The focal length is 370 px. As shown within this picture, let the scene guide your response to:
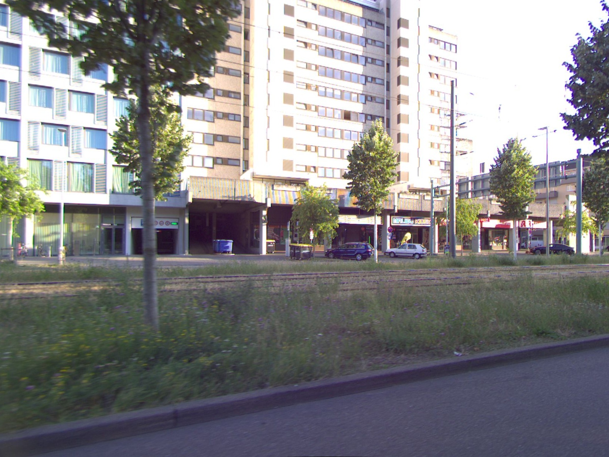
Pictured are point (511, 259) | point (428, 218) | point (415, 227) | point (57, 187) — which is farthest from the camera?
point (415, 227)

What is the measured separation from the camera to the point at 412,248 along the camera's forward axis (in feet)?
117

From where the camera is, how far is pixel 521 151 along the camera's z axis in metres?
21.7

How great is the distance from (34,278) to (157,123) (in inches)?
387

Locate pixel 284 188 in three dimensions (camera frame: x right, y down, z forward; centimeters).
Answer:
(-190, -379, 3709)

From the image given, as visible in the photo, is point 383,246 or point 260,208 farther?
point 383,246

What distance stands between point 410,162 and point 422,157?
8.04 feet

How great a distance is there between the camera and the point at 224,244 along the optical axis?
1444 inches

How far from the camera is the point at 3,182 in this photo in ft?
80.8

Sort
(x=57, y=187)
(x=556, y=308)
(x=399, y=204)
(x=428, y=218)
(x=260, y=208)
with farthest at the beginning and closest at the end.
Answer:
1. (x=428, y=218)
2. (x=399, y=204)
3. (x=260, y=208)
4. (x=57, y=187)
5. (x=556, y=308)

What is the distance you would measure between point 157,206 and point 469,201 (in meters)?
31.3

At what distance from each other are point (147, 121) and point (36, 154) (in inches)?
1303

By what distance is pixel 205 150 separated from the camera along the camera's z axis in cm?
4715

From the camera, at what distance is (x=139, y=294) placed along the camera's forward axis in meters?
6.47

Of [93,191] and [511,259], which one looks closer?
[511,259]

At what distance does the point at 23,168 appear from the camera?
2538 cm

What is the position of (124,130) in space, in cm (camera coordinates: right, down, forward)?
(-633, -334, 1374)

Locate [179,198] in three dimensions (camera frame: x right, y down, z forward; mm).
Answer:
(-11172, -2586, 34599)

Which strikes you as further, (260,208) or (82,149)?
(260,208)

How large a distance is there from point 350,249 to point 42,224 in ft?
255

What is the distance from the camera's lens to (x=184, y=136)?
48.1 ft

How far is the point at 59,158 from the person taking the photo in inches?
1016

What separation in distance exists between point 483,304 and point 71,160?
113 feet
